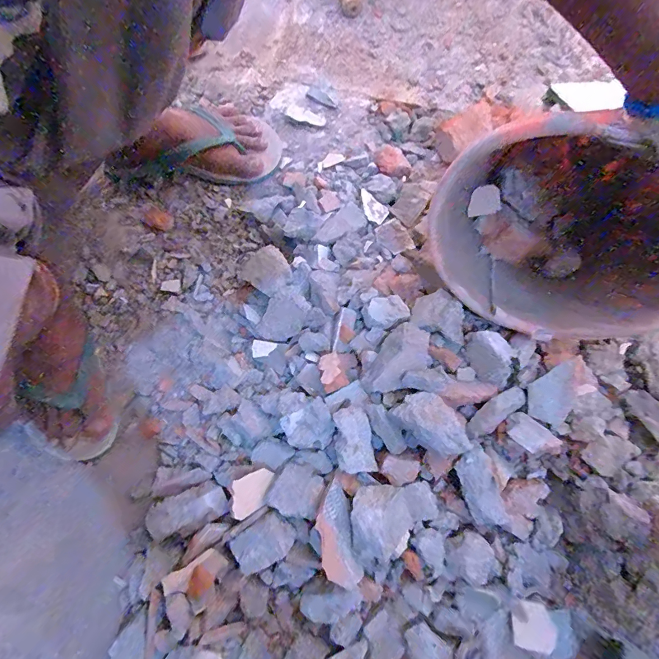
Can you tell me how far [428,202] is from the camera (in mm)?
550

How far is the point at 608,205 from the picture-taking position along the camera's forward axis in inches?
14.84

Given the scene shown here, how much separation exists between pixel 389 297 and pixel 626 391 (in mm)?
277

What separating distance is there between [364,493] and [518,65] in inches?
26.98

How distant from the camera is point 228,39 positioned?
624 millimetres

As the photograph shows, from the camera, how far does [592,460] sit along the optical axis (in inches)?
16.19

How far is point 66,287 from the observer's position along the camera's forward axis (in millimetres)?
524

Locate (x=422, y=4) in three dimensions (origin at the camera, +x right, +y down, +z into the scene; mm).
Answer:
(155, -545, 656)

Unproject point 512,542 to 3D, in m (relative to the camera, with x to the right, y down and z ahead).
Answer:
(0.202, 0.237, 0.433)

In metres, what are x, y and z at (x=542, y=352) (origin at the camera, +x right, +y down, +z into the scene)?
(0.236, 0.025, 0.434)

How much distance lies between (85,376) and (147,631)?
0.989 ft

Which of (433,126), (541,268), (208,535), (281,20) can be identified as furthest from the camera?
(281,20)

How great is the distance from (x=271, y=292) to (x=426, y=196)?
0.258 m

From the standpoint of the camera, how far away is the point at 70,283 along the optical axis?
1.724 feet

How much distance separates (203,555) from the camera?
42.5cm

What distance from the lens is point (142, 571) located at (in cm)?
44.4

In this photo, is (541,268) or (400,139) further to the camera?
(400,139)

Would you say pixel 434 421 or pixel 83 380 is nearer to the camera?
pixel 434 421

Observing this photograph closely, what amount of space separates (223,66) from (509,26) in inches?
18.61

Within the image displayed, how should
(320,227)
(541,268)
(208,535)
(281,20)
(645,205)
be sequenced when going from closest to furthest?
1. (645,205)
2. (208,535)
3. (541,268)
4. (320,227)
5. (281,20)

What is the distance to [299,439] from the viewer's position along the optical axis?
1.490 feet

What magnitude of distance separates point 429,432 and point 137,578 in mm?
368
